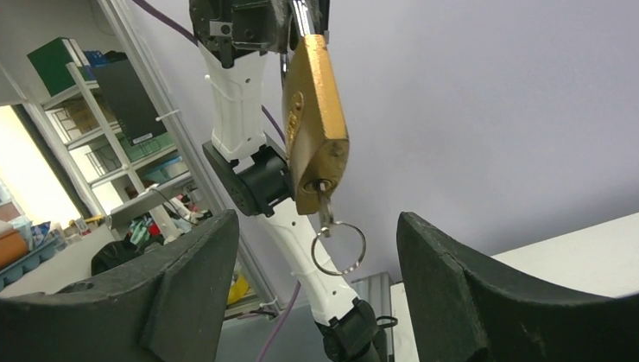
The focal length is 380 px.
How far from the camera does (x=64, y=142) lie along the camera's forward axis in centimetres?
260.0

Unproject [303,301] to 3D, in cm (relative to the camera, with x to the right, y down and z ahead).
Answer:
(-3.8, 28.9, 90.4)

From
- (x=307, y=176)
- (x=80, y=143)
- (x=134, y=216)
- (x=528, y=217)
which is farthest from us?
(x=80, y=143)

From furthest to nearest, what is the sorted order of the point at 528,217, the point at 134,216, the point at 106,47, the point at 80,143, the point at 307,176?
the point at 106,47 > the point at 80,143 > the point at 134,216 > the point at 528,217 > the point at 307,176

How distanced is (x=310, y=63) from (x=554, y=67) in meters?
0.725

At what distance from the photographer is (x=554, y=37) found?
67.0 cm

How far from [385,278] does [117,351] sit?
2.779 ft

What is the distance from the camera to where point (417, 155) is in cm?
78.1

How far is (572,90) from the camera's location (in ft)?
2.287

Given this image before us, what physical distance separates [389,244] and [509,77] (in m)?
0.428

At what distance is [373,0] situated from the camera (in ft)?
2.265

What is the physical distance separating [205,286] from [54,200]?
3180 millimetres

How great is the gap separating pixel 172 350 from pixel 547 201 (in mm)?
861

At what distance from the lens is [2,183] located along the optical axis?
8.093ft

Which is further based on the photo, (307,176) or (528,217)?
(528,217)

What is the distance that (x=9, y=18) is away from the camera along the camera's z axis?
245.1 centimetres

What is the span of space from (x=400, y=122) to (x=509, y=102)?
0.212m

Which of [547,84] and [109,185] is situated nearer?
[547,84]

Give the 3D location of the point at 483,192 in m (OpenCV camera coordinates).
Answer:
(0.349, 0.024, 0.789)

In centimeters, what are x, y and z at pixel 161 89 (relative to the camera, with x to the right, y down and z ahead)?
(-32.9, -19.1, 78.0)

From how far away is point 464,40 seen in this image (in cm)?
69.3

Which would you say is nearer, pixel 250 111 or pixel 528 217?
pixel 250 111

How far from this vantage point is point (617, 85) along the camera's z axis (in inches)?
26.90
